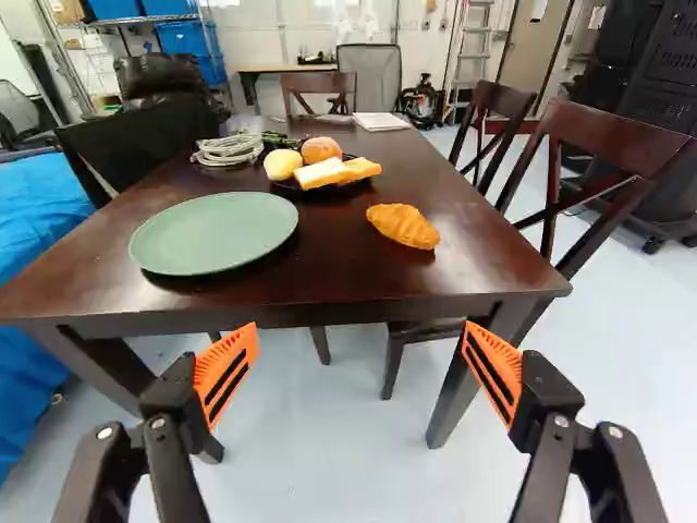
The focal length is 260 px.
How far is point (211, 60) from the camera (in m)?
2.758
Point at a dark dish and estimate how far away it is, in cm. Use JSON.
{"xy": [345, 187], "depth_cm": 58.3}
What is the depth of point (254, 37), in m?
3.083
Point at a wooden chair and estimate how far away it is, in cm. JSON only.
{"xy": [616, 141], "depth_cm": 51.6}
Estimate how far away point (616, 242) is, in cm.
165.9
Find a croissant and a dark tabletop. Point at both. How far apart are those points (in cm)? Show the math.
Croissant: pixel (404, 224), depth ≈ 40.4 cm
Dark tabletop: pixel (327, 267), depth ≈ 37.5 cm
Gap across the image ≈ 13.4 cm
Depth gap = 40.4 - 37.5 = 2.9 cm
Straight-line distance = √(gap across the image² + depth gap²) = √(13.4² + 2.9²) = 13.7 cm
